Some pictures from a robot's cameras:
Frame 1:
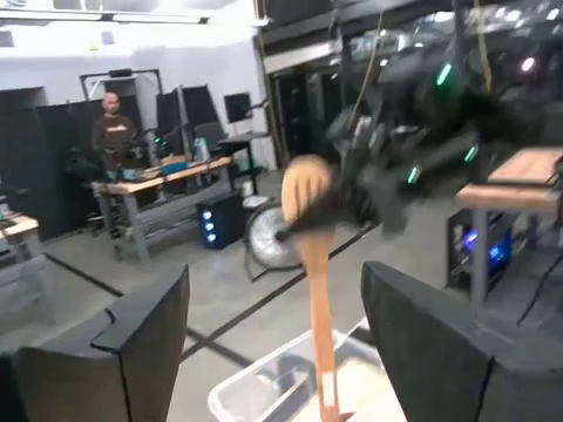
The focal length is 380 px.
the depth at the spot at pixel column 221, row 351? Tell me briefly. 2.27 m.
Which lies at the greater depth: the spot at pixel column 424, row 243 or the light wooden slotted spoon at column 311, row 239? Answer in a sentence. The spot at pixel column 424, row 243 is further.
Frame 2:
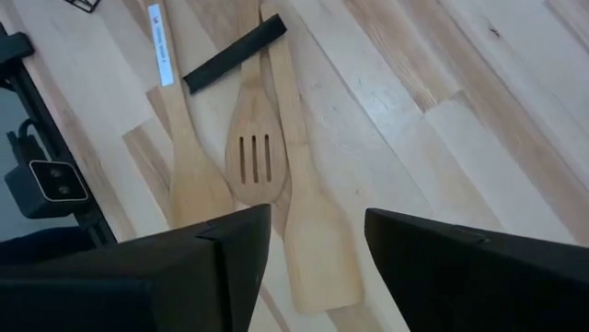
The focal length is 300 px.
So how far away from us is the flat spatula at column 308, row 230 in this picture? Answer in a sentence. It's about 0.28 m away.
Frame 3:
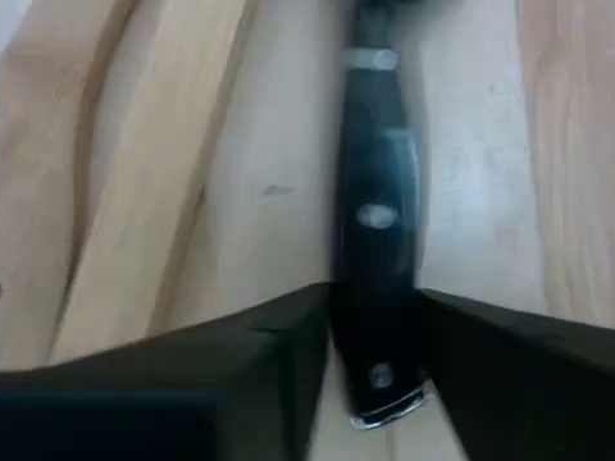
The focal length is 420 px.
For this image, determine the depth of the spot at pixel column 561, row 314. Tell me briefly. About 0.09 m.
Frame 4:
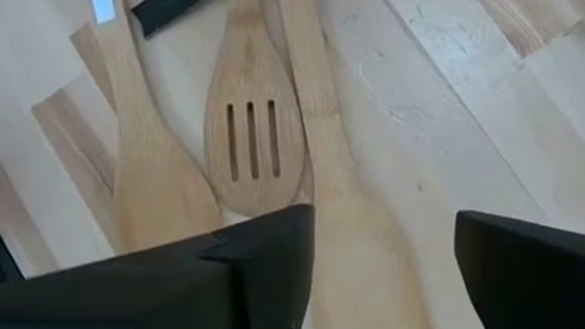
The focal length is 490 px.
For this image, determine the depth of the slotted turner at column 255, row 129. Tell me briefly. 0.29 m, roughly.
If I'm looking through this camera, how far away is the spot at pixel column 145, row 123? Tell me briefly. Estimated at 0.30 m.
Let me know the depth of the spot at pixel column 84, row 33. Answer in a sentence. The depth is 0.32 m.
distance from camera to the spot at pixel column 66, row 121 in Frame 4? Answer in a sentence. I'd say 0.31 m.
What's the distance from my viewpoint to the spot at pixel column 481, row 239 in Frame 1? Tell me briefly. Around 1.98 m.
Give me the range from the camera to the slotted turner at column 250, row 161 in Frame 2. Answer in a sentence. The camera is 0.29 m from the slotted turner at column 250, row 161 in Frame 2.
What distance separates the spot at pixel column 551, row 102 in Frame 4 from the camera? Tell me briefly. Estimated at 0.27 m.
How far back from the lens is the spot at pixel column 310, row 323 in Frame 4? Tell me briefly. Maybe 0.28 m.
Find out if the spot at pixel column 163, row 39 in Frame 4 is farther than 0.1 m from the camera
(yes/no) yes
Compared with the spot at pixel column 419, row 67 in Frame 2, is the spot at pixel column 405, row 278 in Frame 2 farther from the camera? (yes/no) no
